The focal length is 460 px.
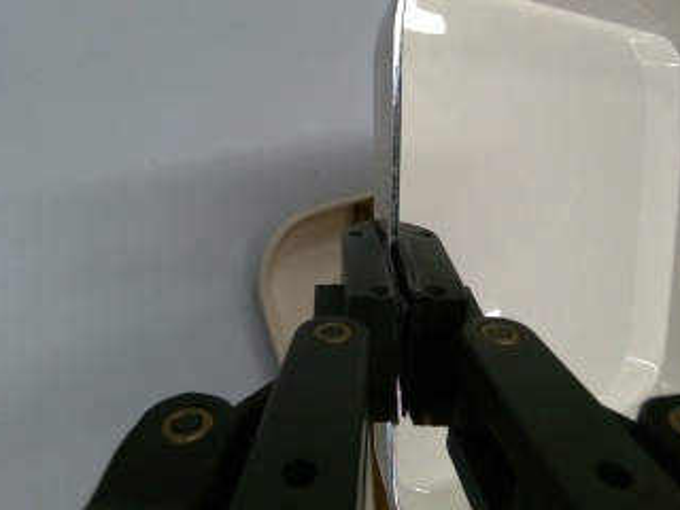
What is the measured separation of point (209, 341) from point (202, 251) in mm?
40

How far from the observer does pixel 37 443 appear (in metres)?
0.18

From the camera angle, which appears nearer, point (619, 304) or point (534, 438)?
point (534, 438)

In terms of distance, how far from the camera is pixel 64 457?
7.15 inches

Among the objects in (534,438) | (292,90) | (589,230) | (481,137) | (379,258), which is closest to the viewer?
(534,438)

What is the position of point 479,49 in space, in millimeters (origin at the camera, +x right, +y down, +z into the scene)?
(40, -59, 132)

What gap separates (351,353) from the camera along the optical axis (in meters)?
0.07

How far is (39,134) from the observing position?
17.1cm

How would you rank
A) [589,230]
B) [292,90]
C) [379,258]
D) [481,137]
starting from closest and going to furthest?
1. [379,258]
2. [481,137]
3. [589,230]
4. [292,90]

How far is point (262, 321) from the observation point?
21.4cm

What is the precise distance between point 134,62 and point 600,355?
0.714ft

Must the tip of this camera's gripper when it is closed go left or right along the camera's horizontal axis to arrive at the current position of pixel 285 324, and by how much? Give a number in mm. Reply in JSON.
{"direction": "left", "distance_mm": 35}

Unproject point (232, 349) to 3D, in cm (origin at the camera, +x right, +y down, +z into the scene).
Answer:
(-4.9, 4.3, 20.8)

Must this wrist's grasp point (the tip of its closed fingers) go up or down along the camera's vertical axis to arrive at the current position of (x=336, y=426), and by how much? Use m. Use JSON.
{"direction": "down", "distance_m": 0.019}

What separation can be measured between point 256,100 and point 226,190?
0.04m

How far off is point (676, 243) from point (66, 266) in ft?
0.77

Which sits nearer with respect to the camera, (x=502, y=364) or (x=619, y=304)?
(x=502, y=364)

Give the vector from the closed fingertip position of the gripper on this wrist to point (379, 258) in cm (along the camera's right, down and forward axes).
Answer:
(-0.2, -0.1, -1.6)

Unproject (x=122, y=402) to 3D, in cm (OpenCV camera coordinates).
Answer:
(-9.0, 6.1, 19.0)

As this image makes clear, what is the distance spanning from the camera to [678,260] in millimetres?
173

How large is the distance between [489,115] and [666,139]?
79mm

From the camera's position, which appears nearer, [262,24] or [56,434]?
[56,434]

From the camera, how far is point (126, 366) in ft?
0.62

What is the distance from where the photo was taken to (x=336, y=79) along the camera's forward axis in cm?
22.5

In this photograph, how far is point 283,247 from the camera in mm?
212

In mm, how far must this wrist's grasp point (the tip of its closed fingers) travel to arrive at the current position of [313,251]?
110

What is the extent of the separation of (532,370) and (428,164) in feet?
0.27
